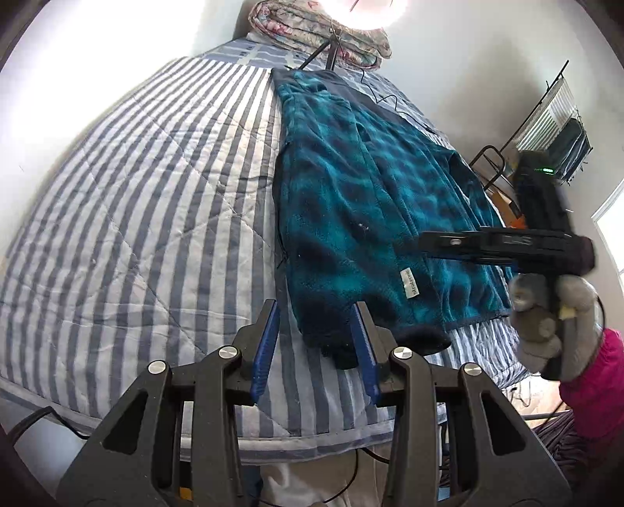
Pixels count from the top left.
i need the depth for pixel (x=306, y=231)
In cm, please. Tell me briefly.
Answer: Roughly 20.8 centimetres from the viewpoint.
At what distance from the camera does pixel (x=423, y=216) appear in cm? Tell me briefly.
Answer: I'd estimate 32.4 centimetres.
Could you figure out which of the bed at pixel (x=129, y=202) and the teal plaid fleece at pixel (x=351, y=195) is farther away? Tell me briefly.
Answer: Farther: the teal plaid fleece
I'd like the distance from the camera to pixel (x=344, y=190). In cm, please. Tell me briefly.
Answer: About 26.3 centimetres.
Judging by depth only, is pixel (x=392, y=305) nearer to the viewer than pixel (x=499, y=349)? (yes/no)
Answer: Yes
